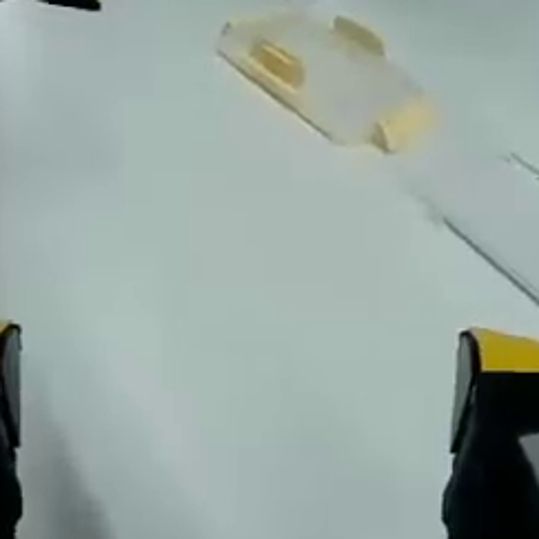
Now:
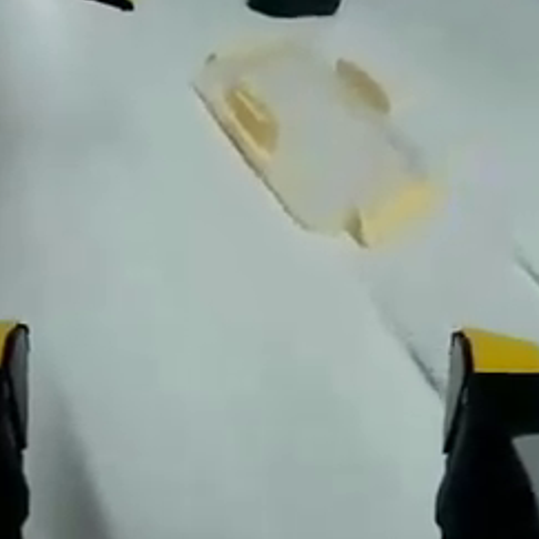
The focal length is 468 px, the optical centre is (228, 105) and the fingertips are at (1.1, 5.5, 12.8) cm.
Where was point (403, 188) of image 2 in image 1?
[410, 109]
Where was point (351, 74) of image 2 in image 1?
[349, 29]
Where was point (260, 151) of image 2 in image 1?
[290, 89]
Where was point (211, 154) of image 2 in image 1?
[241, 100]
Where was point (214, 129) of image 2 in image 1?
[241, 80]
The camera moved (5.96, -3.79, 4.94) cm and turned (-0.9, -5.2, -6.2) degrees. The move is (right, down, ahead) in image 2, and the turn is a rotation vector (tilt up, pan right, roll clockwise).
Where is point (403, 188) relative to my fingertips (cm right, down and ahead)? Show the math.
Match in image 1: (410, 109)
Lens distortion: large, but it has little effect on this depth
Without the rotation = (410, 109) rotated by (0.9, 5.2, 6.2) degrees = (459, 124)
Parallax in y = 124 - 188 = -64 px
Pixels from centre = 124 - 105 = 19 px
Depth = (focal length × move down - pixels from centre × move ahead) / parallax = (468 × (-3.79) - 19 × 4.94) / (-64) = (-1773.72 - 93.86) / (-64) = -1867.58 / (-64) = 29.2 cm
Right of the camera ≈ 11.6 cm
Down from the camera ≈ 5.5 cm
From the fingertips = (right, down, depth) - fingertips = (11.6, 5.5, 29.2) - (1.1, 5.5, 12.8) = (10.5, 0.0, 16.4) cm
Would closing now pinch that exact spot? no
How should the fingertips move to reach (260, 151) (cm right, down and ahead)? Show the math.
Match in image 1: (290, 89)
Lens distortion: small
Without the rotation = (290, 89) rotated by (0.9, 5.2, 6.2) degrees = (336, 91)
Parallax in x = 336 - 260 = 76 px
Pixels from centre = 336 - 228 = 108 px
Depth = (focal length × move right - pixels from centre × move ahead) / parallax = (468 × 5.96 - 108 × 4.94) / 76 = (2789.28 - 533.52) / 76 = 2255.76 / 76 = 29.7 cm
Right of the camera = (x - centre x) × depth / focal length = (260 - 228) × 29.7 / 468 = 2.0 cm
Down from the camera = (y - centre y) × depth / focal length = (151 - 105) × 29.7 / 468 = 2.9 cm
From the fingertips = (right, down, depth) - fingertips = (2.0, 2.9, 29.7) - (1.1, 5.5, 12.8) = (0.9, -2.6, 16.9) cm
Would closing now pinch that exact spot? no
